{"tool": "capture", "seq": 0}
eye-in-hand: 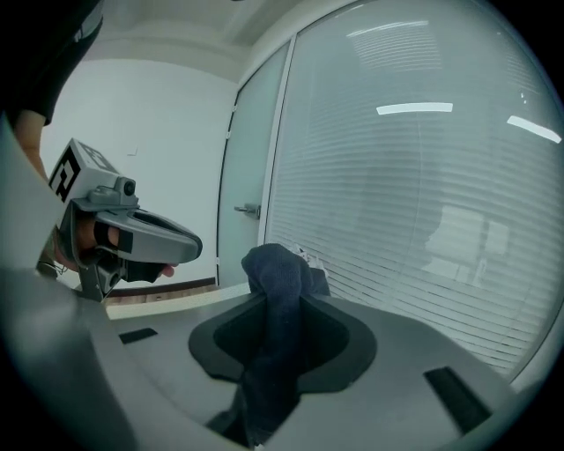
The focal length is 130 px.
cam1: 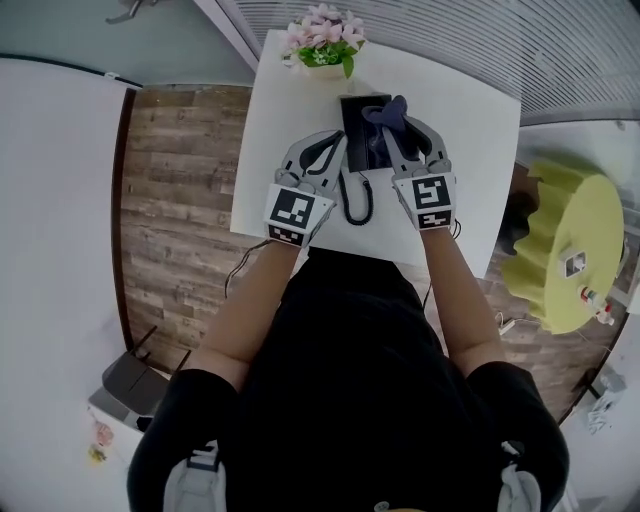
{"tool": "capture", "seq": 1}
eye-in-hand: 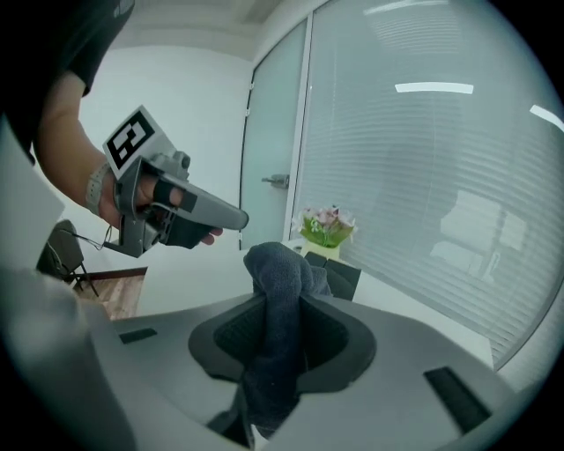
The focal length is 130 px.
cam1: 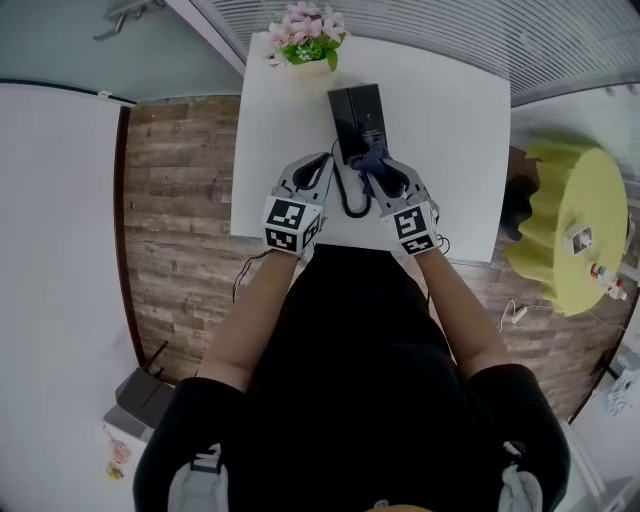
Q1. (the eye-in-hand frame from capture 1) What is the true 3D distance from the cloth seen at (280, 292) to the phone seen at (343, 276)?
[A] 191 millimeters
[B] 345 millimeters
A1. [A] 191 millimeters

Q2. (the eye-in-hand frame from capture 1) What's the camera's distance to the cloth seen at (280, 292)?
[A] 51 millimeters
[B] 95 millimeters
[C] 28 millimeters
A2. [B] 95 millimeters

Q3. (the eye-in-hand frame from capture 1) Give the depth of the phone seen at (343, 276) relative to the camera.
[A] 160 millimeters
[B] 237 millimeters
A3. [B] 237 millimeters

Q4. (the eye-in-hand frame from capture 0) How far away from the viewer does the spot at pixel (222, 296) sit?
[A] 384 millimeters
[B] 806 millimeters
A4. [A] 384 millimeters

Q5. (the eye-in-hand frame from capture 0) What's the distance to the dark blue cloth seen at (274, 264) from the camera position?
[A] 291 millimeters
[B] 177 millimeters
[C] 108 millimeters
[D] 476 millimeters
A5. [C] 108 millimeters

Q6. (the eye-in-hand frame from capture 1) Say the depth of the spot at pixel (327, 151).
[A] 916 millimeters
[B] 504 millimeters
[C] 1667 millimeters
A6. [B] 504 millimeters

